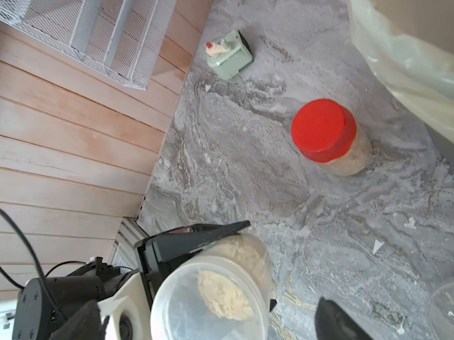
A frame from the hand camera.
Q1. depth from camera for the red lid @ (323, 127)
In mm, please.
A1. Approx. 303mm.

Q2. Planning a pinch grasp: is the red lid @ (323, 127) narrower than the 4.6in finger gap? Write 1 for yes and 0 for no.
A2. 1

